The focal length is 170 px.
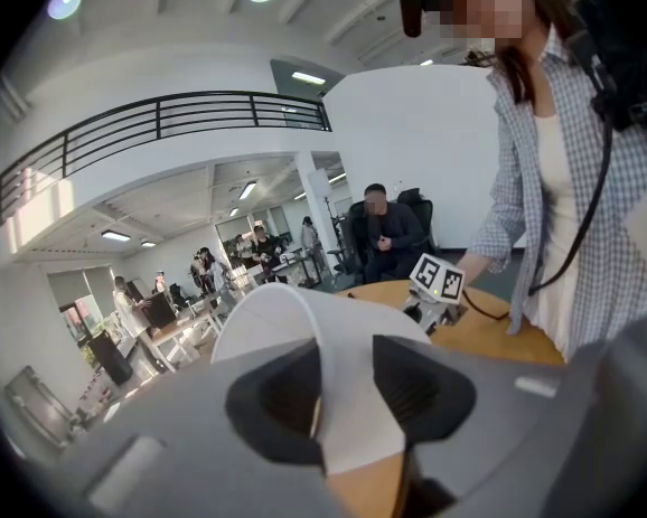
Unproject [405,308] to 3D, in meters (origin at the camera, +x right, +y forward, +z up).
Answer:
(0.178, 0.335, -0.110)

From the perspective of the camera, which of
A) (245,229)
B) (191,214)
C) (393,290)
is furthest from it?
(245,229)

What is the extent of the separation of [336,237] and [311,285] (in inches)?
36.17

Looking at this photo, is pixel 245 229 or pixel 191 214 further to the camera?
pixel 245 229

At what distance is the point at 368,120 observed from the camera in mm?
2108

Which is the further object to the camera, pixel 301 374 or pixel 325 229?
pixel 325 229

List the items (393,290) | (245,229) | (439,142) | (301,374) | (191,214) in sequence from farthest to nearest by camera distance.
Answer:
(245,229) > (191,214) > (439,142) > (393,290) > (301,374)

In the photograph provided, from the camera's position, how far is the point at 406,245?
4.245 feet

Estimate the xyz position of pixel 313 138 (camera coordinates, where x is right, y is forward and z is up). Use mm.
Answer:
(-207, 2601, 2133)

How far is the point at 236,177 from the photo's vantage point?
2.953 m

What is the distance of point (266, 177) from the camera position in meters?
3.516

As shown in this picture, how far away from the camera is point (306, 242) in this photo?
11.599 feet

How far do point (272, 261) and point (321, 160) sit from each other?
2.259m

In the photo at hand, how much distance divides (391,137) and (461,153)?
1020 mm

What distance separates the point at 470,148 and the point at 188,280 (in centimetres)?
677.3

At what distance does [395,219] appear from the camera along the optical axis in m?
1.363

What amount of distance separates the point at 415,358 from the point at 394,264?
1510mm

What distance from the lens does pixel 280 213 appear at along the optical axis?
5242 mm

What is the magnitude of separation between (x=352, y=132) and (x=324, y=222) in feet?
5.401

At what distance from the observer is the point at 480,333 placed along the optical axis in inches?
11.85

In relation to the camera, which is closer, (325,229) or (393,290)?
(393,290)

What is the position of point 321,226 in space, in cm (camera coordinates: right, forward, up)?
(-3.0, 271.8, 53.1)

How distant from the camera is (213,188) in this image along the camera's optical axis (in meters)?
2.901
